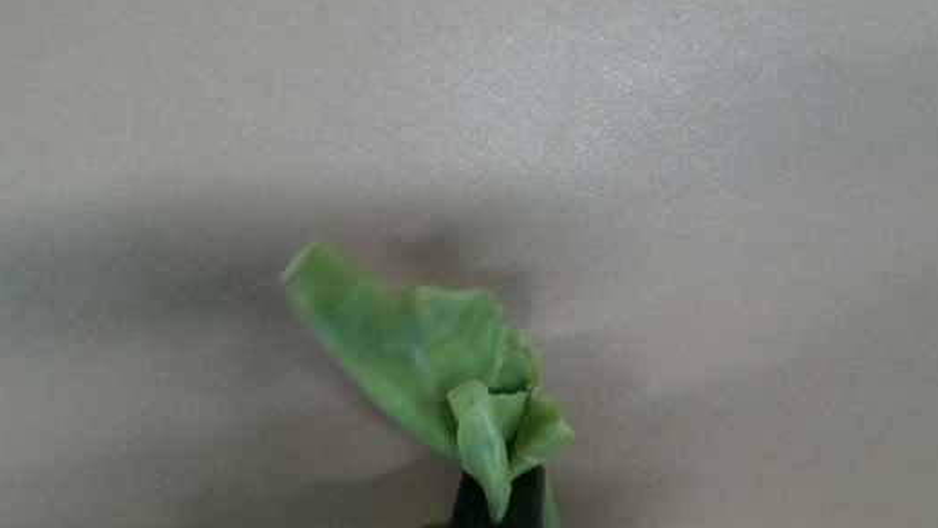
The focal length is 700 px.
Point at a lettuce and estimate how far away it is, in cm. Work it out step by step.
Position in the image: (434, 355)
Edges: (327, 245), (545, 459)
Apparent size = √((545 − 327)² + (459 − 245)²) = 305 px
Real size ≈ 6.4 cm
Depth = focal length × real size / apparent size = 700 × 6.4 / 305 = 14.7 cm
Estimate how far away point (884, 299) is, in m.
0.177
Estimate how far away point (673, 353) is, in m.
0.170
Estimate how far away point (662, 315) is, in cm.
16.9
